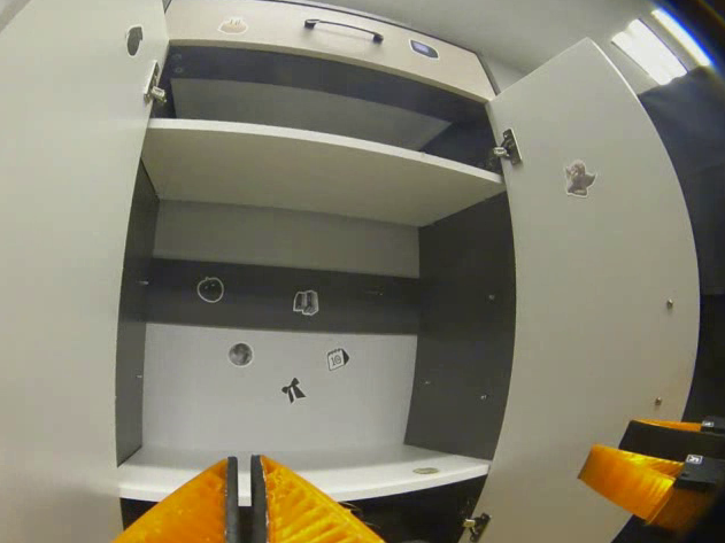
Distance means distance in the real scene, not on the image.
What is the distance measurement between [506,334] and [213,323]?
0.419 metres

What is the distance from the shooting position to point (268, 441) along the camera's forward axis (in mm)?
523

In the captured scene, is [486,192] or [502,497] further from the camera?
[486,192]

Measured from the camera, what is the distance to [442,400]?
0.538 meters

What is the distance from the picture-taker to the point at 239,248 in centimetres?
54.8

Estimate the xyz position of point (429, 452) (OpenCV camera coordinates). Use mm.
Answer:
(123, 308, 503)

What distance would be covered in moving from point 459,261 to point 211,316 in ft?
1.279

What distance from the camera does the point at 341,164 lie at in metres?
0.408

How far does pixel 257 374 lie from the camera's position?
0.533 metres

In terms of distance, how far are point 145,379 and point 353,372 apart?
13.33 inches

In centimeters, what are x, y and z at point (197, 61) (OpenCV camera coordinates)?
(-17.1, -29.5, 34.3)

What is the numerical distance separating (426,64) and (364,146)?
0.196 m

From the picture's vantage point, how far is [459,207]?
546mm

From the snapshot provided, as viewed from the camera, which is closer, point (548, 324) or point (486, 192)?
point (548, 324)

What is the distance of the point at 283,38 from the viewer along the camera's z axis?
13.51 inches

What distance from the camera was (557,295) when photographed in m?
0.361

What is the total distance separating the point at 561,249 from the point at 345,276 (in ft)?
1.158

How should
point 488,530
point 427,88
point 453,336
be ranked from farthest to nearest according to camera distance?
1. point 453,336
2. point 427,88
3. point 488,530

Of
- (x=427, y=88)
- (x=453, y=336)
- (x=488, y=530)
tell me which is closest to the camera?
(x=488, y=530)

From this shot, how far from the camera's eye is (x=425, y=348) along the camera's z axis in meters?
0.613

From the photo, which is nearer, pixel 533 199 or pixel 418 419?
pixel 533 199

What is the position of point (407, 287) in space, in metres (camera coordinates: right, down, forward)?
(0.080, 0.031, 0.649)

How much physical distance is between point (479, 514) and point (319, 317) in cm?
41.8
